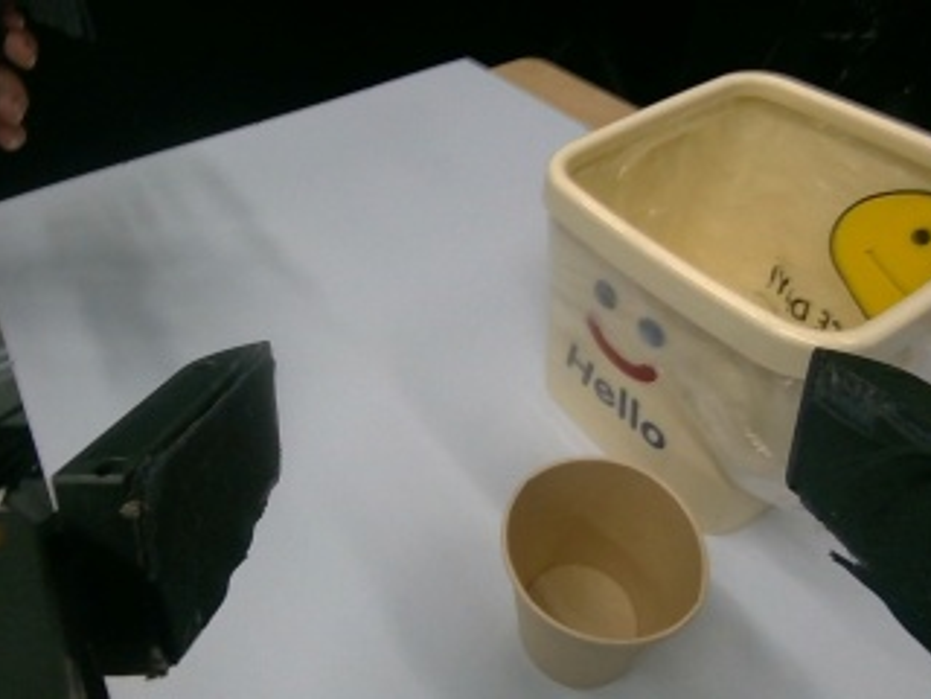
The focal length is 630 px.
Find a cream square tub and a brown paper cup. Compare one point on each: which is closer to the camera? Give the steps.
Cream square tub: pixel (772, 263), depth ≈ 37.6 cm
Brown paper cup: pixel (600, 586), depth ≈ 29.7 cm
Comparison: 29.7 < 37.6
Closer: brown paper cup
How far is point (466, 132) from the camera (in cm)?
58.9
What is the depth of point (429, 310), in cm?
42.9
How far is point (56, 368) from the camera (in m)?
0.398
